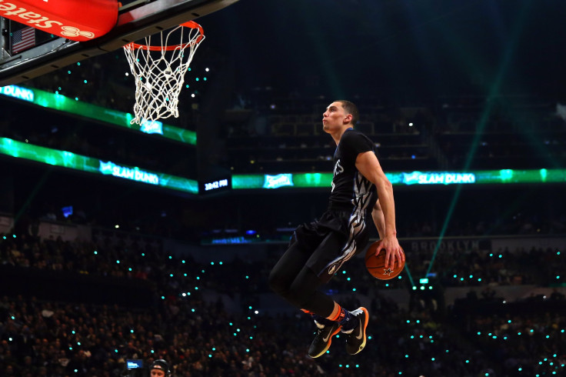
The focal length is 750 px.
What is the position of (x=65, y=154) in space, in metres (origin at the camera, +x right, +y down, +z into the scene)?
(-8.94, -1.41, 30.91)

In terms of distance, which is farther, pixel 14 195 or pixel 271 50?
pixel 271 50

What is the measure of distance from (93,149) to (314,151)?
10872 mm

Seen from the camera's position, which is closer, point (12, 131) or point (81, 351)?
point (81, 351)

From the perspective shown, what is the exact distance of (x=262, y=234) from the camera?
121 ft

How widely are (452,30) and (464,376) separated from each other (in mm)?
18080

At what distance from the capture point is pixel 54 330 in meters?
21.0

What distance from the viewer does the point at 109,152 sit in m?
33.5

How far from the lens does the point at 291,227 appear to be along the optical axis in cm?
3884

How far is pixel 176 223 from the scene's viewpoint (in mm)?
38000

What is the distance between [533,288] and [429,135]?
30.0ft

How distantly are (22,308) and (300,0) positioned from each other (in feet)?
61.8

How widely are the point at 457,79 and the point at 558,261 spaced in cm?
1161

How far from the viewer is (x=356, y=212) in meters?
6.80

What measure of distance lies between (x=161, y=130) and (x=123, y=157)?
220 cm

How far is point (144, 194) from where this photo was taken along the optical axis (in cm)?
3678

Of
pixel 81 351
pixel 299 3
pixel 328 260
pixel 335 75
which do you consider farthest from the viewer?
pixel 335 75

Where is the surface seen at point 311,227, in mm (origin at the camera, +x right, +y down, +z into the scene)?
(255, 352, 6812)

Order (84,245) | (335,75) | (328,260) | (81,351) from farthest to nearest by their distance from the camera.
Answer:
1. (335,75)
2. (84,245)
3. (81,351)
4. (328,260)

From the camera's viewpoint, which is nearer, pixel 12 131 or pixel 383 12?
pixel 12 131

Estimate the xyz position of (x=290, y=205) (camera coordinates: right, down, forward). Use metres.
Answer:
(0.38, 0.90, 39.25)

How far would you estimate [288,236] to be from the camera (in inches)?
1484

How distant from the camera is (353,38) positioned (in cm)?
3825
